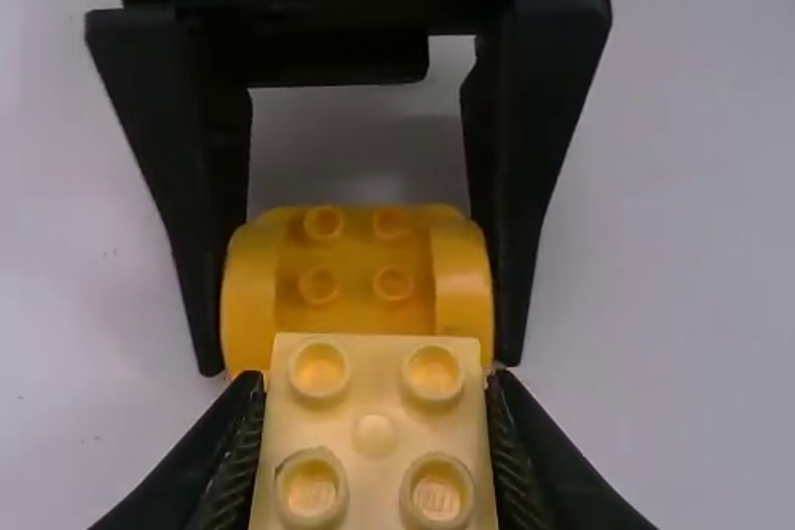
the slim yellow block located at (375,458) offset from gripper (L/R) - Right by 0.1 centimetres.
wrist image vertical delta from the gripper axis to the slim yellow block located at (375,458) - Down by 0.3 centimetres.
